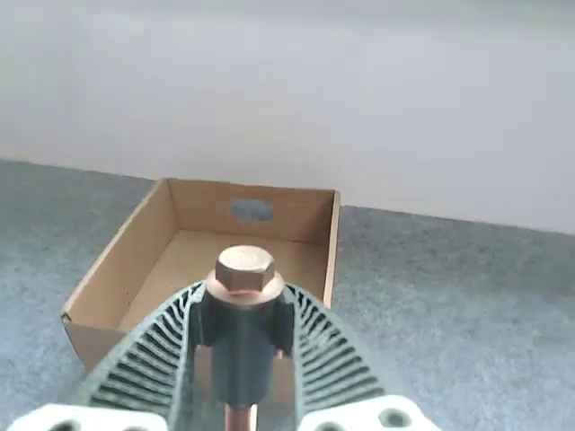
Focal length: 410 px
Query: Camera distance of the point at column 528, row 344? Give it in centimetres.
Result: Approximately 32.9 cm.
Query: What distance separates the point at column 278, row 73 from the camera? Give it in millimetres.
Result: Looks like 413 mm.
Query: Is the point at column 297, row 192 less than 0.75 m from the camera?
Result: yes
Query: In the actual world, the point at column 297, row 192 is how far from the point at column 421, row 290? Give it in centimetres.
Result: My estimate is 14.9 cm.
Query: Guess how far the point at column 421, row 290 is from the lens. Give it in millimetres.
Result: 382 mm from the camera.
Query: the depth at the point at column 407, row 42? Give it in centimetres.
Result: I'd say 37.0 cm.
